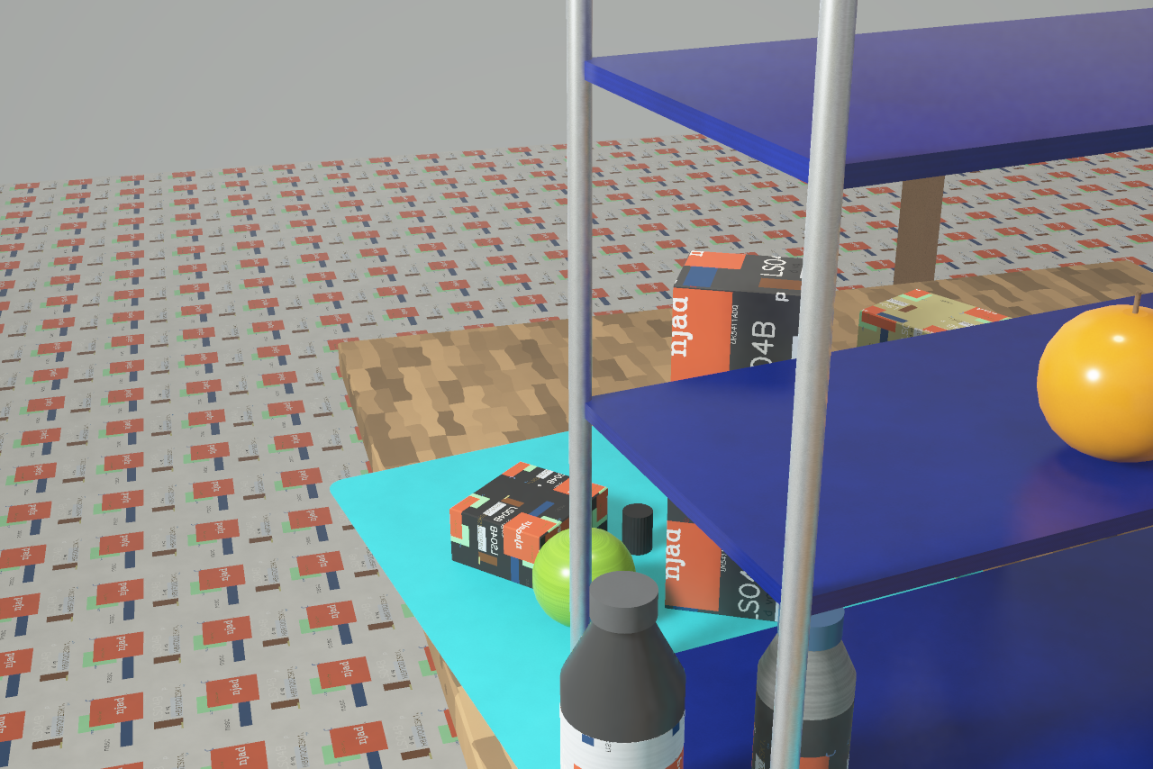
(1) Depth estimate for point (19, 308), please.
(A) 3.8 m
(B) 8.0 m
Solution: (A)
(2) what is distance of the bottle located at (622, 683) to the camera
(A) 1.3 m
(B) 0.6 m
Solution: (B)
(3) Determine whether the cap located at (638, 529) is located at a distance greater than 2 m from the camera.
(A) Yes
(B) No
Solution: (B)
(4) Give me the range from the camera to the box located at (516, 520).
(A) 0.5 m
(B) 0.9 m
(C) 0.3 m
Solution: (B)
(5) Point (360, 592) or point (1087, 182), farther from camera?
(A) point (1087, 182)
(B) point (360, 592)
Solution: (A)
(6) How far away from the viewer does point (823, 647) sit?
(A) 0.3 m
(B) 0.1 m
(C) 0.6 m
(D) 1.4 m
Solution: (C)
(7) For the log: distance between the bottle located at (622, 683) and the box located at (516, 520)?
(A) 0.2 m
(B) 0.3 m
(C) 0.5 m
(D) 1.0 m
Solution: (B)
